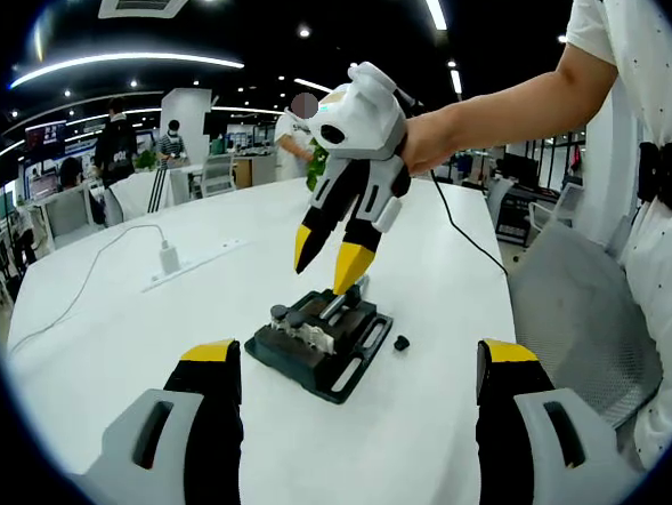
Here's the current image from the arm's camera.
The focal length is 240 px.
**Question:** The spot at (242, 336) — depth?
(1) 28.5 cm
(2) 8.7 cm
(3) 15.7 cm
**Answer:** (1) 28.5 cm

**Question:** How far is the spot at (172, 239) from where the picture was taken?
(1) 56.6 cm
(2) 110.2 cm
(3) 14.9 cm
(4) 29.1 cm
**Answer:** (1) 56.6 cm

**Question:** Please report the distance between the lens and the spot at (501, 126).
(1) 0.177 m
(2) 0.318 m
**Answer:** (1) 0.177 m

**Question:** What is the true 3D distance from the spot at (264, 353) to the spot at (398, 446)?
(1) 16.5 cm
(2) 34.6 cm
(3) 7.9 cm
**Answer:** (1) 16.5 cm

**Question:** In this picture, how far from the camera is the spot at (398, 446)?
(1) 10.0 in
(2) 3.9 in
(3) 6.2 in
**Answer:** (3) 6.2 in

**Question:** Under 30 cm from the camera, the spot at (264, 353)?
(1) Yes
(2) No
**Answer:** (1) Yes

